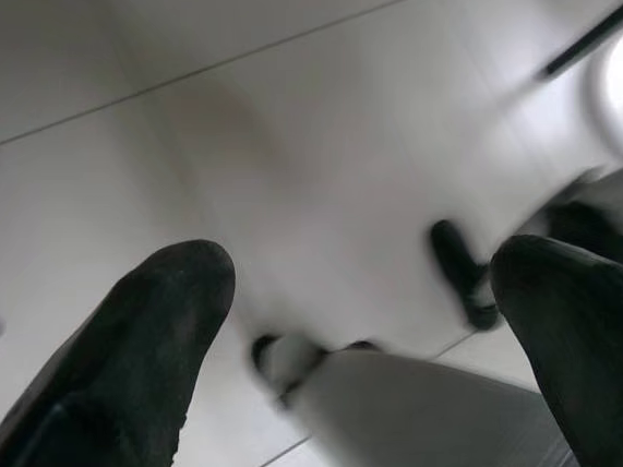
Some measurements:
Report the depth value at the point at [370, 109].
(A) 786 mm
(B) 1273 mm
A
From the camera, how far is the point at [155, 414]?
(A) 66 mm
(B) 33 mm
A
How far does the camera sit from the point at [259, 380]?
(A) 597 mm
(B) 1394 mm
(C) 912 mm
A
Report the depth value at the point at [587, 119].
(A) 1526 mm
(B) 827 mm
B
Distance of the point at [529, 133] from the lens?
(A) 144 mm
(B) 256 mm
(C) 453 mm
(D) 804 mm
D
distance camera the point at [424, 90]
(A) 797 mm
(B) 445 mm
A
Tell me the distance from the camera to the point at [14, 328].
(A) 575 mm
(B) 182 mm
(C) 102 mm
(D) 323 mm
A
